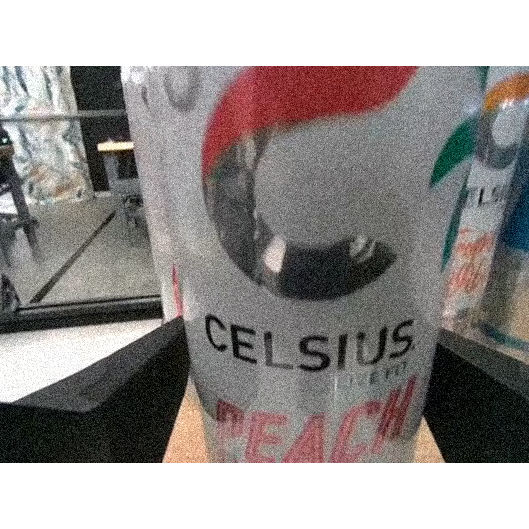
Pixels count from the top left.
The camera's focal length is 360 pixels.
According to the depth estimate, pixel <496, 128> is 13.1cm from the camera.
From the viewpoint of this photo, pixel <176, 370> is 9.0cm away.
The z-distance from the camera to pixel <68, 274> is 236.8cm.
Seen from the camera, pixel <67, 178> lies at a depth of 411.8cm.
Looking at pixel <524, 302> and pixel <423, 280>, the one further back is pixel <524, 302>.
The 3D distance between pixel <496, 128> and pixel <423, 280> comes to 10.8cm.
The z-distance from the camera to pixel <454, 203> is 5.5cm.
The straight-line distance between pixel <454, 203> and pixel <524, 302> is 15.7cm.
